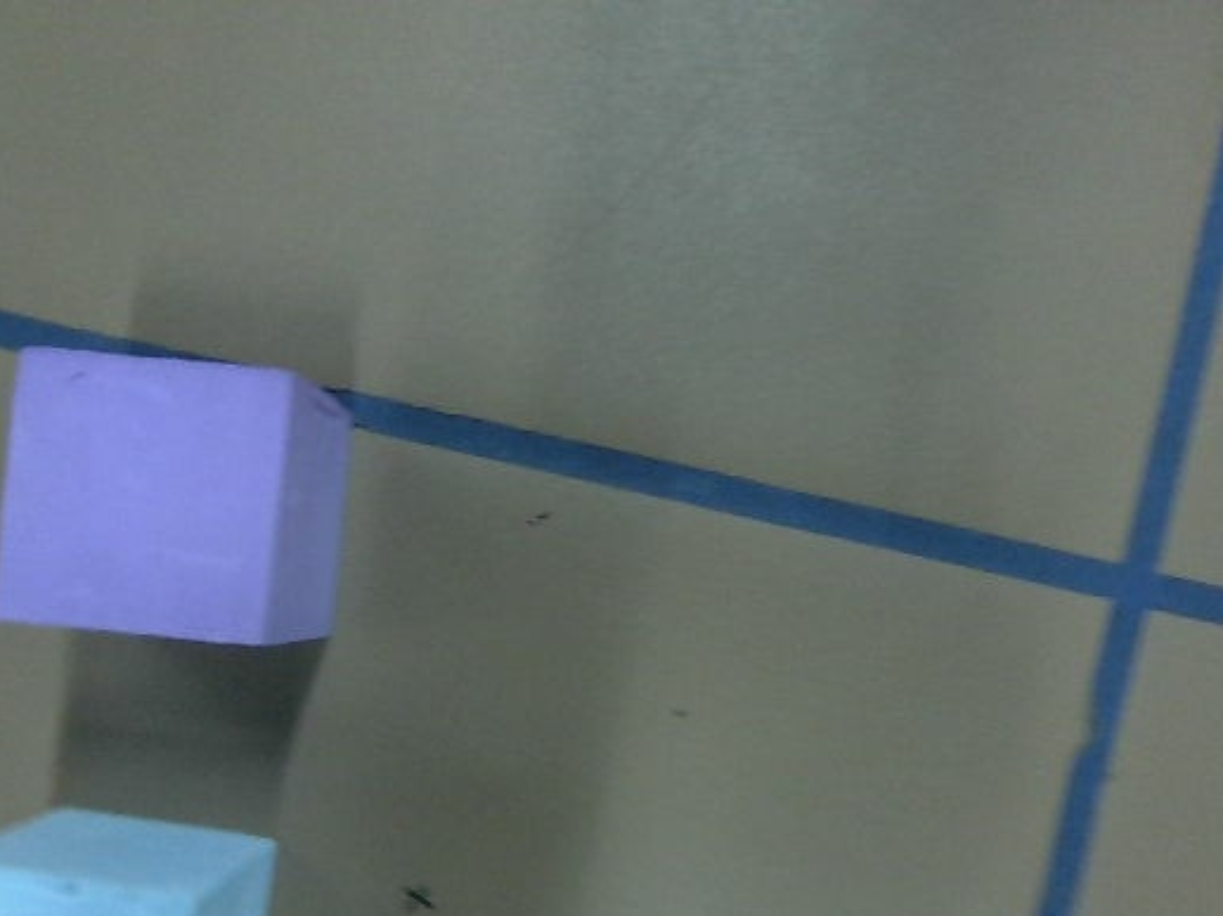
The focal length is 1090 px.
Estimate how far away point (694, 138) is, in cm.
29.4
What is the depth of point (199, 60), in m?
0.295
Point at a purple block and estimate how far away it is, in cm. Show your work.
Position in the image: (173, 486)
Endpoints: (6, 482), (338, 514)
Apparent span = √((338 − 6)² + (514 − 482)²) = 334 px
Physical span ≈ 7.5 cm
Depth = focal length × physical span / apparent span = 1090 × 7.5 / 334 = 24.5 cm
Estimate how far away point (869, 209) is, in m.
0.294
